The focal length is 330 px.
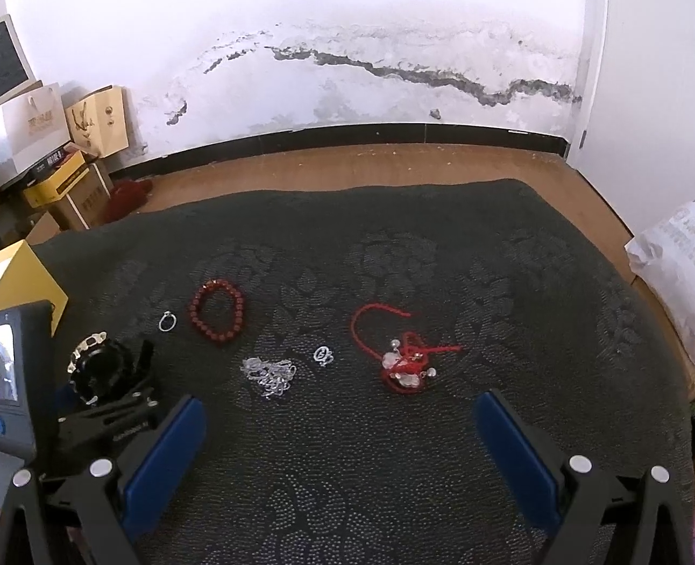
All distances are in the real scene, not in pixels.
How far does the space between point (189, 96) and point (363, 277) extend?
57.90 inches

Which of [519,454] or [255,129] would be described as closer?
[519,454]

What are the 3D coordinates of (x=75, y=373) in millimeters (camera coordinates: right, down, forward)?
(-238, 75, 205)

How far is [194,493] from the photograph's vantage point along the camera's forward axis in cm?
17.6

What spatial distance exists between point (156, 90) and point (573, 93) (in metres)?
2.048

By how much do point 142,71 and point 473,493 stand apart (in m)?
1.779

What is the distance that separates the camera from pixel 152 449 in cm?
6.9

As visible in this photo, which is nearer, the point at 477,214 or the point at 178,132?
the point at 477,214

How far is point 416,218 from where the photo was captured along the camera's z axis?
1.176 ft

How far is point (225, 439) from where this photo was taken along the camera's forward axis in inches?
8.07

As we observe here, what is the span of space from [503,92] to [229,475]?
67.20 inches

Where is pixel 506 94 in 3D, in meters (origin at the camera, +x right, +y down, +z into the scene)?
(0.760, -0.912, 1.261)

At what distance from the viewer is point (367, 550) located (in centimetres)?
15.1

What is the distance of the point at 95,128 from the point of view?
1077mm

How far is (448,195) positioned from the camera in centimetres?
39.0

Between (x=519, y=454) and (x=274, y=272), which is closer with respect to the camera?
(x=519, y=454)

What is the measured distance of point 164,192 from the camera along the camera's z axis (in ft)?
4.466

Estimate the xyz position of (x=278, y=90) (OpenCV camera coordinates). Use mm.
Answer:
(-299, -863, 1268)

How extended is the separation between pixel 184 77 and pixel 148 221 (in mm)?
1223

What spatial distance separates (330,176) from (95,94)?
119.2 centimetres

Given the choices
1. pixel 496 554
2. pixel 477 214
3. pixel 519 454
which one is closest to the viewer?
pixel 519 454

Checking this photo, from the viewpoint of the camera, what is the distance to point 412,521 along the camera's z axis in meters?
0.162

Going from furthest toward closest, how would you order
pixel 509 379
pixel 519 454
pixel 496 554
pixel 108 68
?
pixel 108 68 → pixel 509 379 → pixel 496 554 → pixel 519 454
